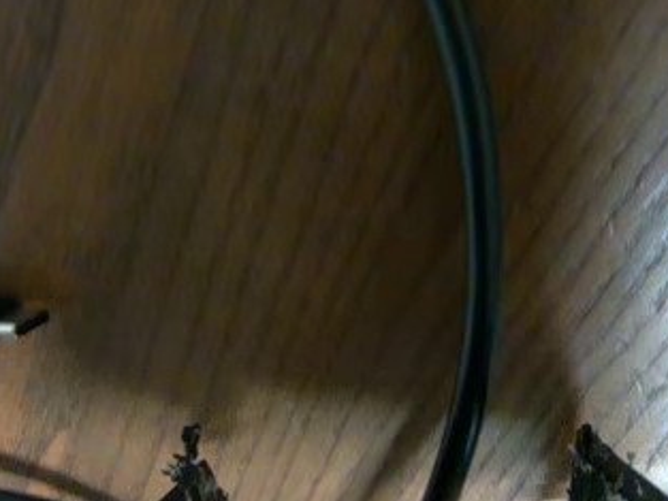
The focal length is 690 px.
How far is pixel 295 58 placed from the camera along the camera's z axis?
8.9 cm

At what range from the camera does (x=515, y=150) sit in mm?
85

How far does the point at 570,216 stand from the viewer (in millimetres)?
87

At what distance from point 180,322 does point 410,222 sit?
0.040m

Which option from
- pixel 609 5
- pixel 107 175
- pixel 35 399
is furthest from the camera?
pixel 35 399

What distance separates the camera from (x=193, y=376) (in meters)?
0.112

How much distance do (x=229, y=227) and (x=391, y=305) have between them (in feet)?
0.084

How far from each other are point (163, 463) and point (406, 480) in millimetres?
43

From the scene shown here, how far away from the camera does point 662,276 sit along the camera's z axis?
0.282 feet

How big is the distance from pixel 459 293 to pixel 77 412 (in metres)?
0.071

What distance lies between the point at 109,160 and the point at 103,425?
0.048 meters

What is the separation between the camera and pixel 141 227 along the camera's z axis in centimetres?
10.4

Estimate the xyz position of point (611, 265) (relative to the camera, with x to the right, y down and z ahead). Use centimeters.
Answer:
(3.6, 0.2, 8.8)

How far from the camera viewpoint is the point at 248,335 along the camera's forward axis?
10.6cm

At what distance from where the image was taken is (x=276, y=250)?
0.327ft

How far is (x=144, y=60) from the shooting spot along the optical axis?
9.4 centimetres

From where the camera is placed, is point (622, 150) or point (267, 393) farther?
point (267, 393)

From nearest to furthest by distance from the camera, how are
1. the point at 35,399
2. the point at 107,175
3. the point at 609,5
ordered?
the point at 609,5
the point at 107,175
the point at 35,399

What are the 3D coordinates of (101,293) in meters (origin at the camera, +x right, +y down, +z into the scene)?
(-0.036, 0.007, 0.110)

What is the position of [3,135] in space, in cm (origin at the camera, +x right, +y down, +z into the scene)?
(-4.8, -1.7, 10.4)

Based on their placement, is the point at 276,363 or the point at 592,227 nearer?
the point at 592,227

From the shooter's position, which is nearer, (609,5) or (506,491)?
(609,5)
